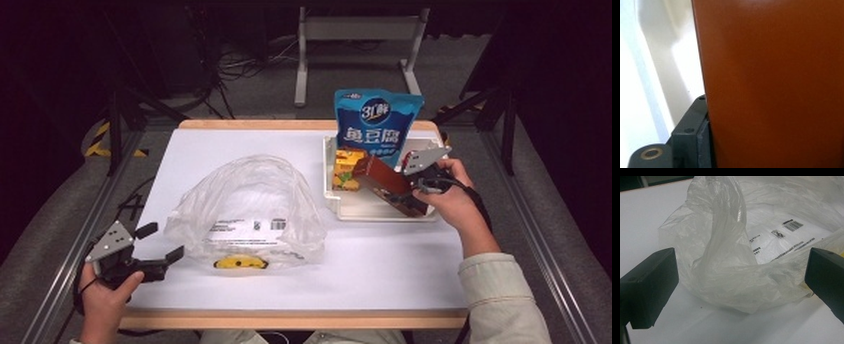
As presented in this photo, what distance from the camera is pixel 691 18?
221 millimetres

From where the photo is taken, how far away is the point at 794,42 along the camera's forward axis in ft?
0.232

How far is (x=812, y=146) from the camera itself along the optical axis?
74mm

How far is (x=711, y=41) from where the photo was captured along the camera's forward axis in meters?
0.074

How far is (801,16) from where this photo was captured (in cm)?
6.9

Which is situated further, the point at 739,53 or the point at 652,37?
the point at 652,37

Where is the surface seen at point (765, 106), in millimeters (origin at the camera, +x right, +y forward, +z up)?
(11, 75, -7)

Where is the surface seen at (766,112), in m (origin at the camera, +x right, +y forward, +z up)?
(0.011, 0.075, -0.009)

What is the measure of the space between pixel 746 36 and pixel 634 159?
4.7 centimetres

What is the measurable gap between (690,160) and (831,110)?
0.154ft

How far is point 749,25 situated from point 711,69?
1.8 cm

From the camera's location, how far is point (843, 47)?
0.229 ft

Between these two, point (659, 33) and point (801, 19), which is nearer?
point (801, 19)

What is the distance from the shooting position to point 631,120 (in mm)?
181

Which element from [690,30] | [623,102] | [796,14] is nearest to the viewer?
[796,14]

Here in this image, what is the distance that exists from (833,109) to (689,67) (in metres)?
0.147

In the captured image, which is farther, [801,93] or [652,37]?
[652,37]

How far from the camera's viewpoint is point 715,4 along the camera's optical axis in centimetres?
7.2

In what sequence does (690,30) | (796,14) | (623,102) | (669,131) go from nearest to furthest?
(796,14) → (669,131) → (623,102) → (690,30)

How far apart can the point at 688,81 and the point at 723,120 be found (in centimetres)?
12.3

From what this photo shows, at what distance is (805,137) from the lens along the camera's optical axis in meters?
0.074

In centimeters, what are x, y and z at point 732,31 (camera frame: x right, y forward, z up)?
(0.0, 7.2, 1.6)
